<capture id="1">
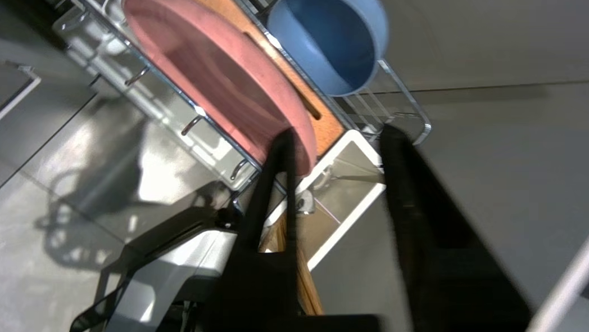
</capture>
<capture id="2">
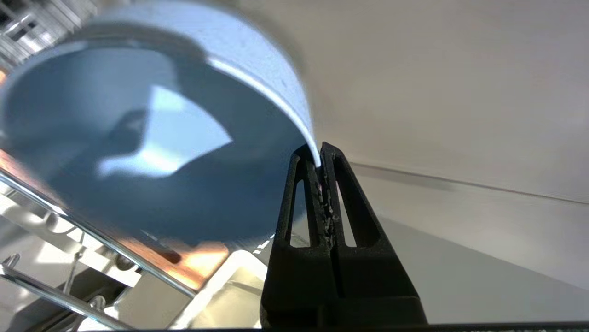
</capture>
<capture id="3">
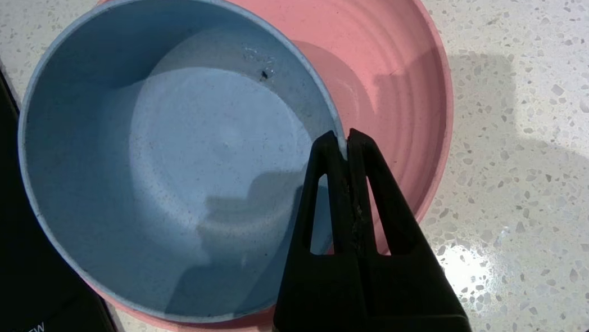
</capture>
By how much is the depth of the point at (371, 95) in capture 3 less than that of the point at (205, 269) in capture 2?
6.6 centimeters

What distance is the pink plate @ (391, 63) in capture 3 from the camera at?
17.3 centimeters

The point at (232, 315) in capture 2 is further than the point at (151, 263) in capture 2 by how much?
7.3 centimeters

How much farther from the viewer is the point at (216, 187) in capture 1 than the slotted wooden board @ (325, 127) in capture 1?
54.2 centimeters

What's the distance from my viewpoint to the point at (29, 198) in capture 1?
82.2 centimeters

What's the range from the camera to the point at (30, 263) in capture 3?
21.1 centimeters

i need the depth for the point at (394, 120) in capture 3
17.2 centimeters

